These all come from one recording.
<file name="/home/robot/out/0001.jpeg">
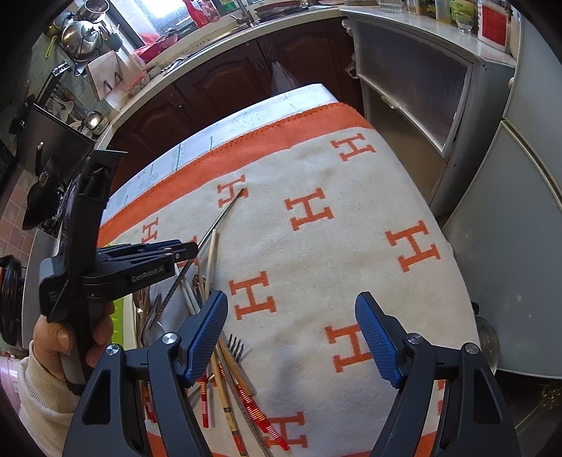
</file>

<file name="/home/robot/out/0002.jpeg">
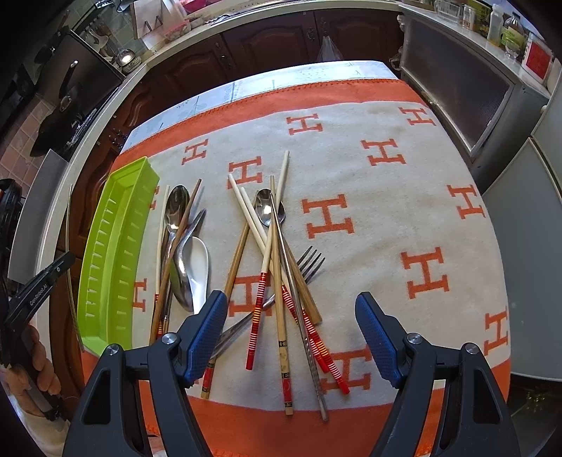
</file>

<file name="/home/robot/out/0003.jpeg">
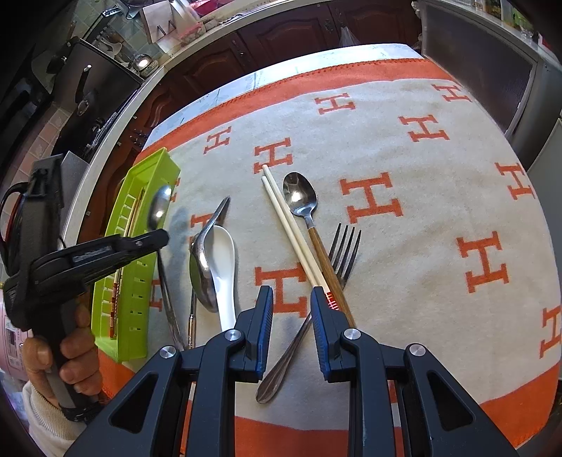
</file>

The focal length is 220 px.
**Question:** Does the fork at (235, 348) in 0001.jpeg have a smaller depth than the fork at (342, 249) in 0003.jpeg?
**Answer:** nope

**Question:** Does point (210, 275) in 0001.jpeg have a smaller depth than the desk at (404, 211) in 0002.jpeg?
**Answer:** nope

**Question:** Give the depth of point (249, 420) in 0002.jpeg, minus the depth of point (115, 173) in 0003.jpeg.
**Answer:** -285 mm

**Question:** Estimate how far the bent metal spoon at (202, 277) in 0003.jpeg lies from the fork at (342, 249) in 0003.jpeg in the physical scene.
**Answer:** 122 mm

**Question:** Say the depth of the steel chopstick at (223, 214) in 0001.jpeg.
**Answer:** 270 mm

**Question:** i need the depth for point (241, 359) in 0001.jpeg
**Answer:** 194 mm

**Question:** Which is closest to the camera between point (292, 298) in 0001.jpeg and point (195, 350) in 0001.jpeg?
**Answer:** point (195, 350) in 0001.jpeg

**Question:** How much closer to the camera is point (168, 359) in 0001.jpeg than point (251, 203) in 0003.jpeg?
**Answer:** 154 mm

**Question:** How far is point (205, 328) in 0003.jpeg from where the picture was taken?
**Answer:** 185 mm

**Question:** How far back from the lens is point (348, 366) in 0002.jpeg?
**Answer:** 163 mm

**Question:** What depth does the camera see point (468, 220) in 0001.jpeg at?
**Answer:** 479 mm

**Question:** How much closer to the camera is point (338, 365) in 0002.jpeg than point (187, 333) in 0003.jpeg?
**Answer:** 26 mm

